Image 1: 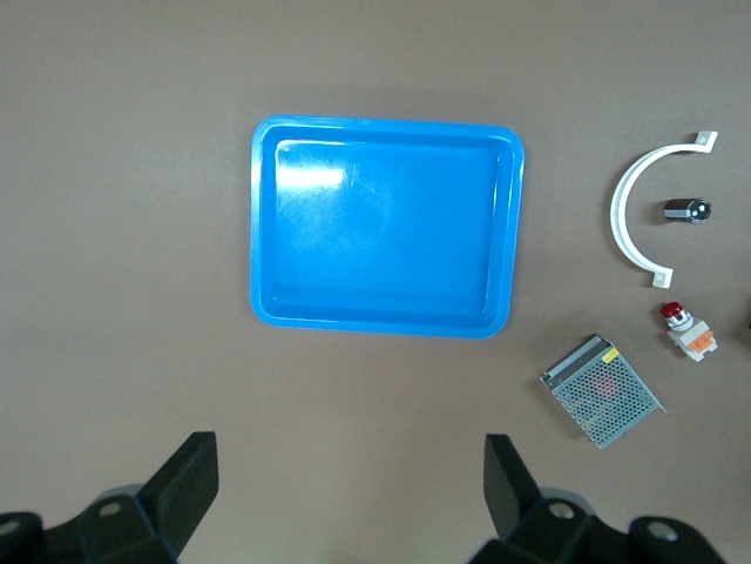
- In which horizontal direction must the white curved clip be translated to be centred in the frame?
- Left
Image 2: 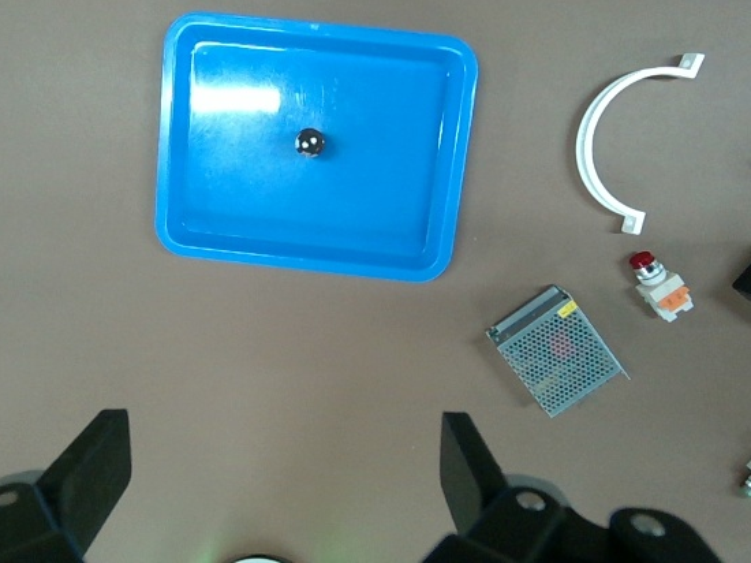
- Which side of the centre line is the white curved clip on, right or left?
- Right
